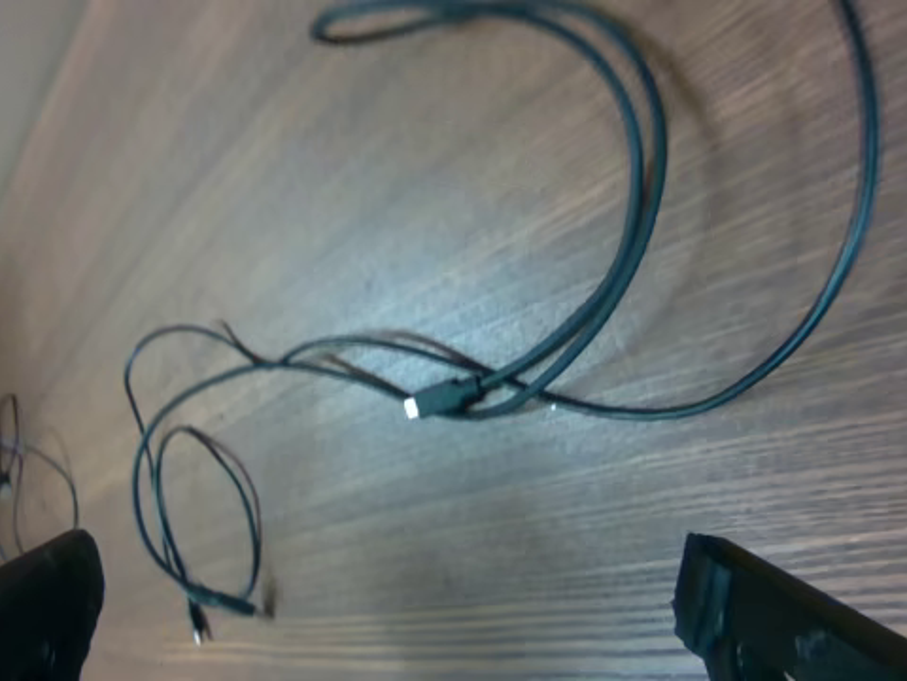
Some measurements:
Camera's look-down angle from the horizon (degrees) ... 51 degrees
